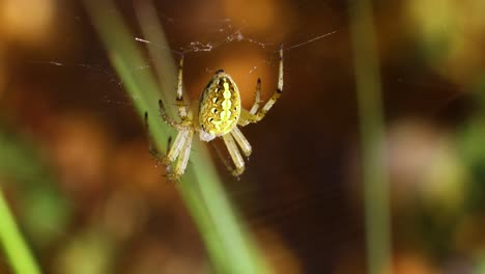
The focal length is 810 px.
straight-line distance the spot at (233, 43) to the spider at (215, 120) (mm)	25
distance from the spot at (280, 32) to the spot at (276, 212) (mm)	32
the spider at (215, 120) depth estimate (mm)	112
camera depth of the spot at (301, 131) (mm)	145
